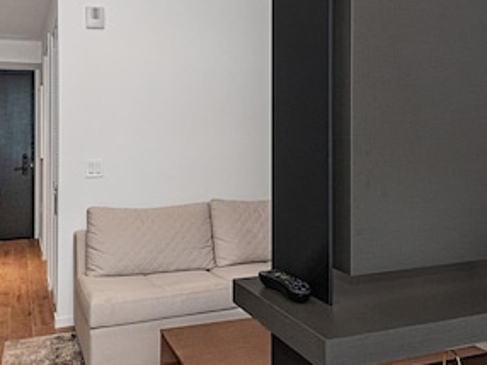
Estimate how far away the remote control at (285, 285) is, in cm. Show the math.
Opposite edges: (260, 271), (310, 298)
Actual span across the line of sight: about 9.5 cm
Span in pixels = sqrt((310 - 260)^2 + (298 - 271)^2) = 57 px
Focal length: about 550 px
Distance from the camera = focal length * actual span / span in pixels = 550 * 9.5 / 57 = 91.7 cm
